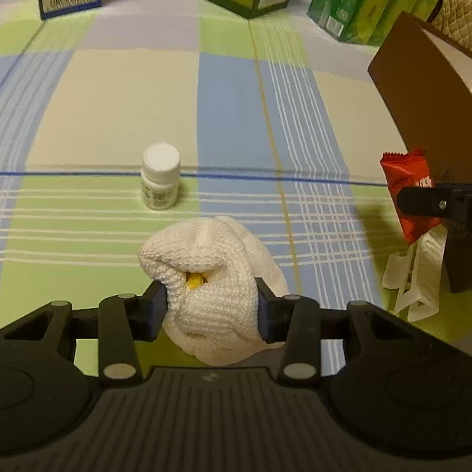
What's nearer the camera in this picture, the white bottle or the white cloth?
the white cloth

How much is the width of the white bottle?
~2.6 cm

